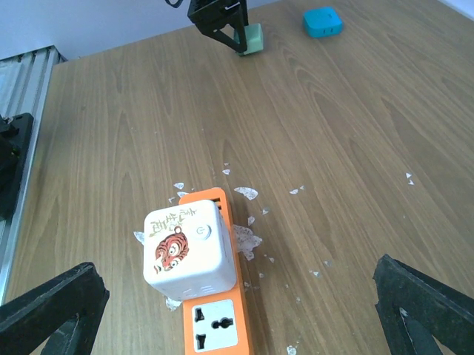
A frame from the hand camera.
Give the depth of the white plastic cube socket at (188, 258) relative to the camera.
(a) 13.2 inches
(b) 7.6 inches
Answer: (b)
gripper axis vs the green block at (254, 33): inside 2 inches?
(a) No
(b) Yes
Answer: (a)
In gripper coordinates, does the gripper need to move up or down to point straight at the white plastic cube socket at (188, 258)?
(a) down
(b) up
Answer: (a)
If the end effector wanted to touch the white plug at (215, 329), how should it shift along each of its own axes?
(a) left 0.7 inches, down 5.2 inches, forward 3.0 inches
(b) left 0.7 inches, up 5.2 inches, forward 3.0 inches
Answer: (a)
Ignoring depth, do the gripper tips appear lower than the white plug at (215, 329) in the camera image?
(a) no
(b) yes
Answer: (a)
